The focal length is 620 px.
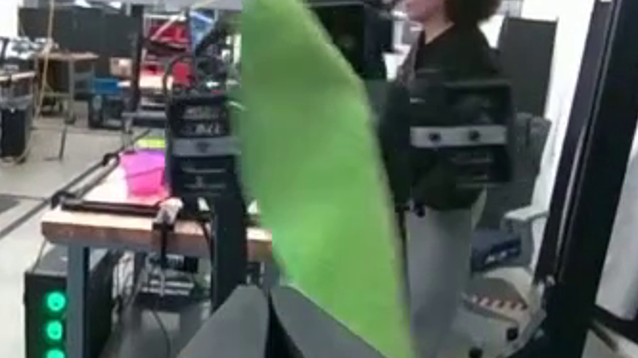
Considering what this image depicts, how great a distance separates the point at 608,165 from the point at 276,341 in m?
0.638

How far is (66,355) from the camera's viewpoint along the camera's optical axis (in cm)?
202.5

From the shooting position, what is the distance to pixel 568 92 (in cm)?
397.9

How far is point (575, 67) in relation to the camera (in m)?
4.021

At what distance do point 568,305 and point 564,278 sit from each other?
3.1cm

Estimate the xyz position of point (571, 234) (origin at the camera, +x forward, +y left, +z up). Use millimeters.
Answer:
(675, -251, -58)

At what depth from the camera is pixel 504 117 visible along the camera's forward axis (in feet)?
1.173

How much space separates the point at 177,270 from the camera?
2.806m

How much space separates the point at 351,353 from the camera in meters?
0.078

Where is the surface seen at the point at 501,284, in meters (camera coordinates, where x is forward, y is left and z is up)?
(4.047, -1.101, -0.659)

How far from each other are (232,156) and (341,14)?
0.326 feet

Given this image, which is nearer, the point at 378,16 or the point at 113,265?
the point at 378,16

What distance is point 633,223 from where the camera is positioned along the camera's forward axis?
355.9cm

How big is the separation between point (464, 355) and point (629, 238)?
3.779 feet

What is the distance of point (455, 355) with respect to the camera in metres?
3.121
